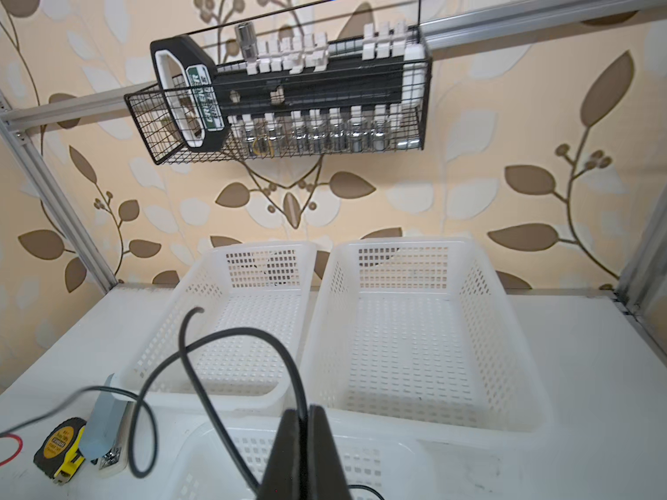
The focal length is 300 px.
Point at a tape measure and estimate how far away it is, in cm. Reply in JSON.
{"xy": [58, 457], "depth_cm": 41.8}
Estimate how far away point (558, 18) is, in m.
0.35
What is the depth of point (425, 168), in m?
0.50
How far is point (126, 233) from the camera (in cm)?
75.3
